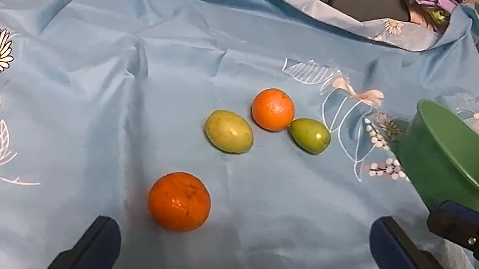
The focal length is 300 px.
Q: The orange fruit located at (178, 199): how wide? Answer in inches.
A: Approximately 1.6 inches.
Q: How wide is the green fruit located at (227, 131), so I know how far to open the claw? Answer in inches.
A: I'd say 1.8 inches.
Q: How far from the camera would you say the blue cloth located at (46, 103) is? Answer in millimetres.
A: About 227 millimetres.
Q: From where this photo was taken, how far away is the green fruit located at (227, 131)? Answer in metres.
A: That's 0.256 metres.
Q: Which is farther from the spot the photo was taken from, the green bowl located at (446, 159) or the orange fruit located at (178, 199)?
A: The green bowl is deeper.
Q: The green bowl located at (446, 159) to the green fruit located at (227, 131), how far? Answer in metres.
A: About 0.236 metres, straight-line.
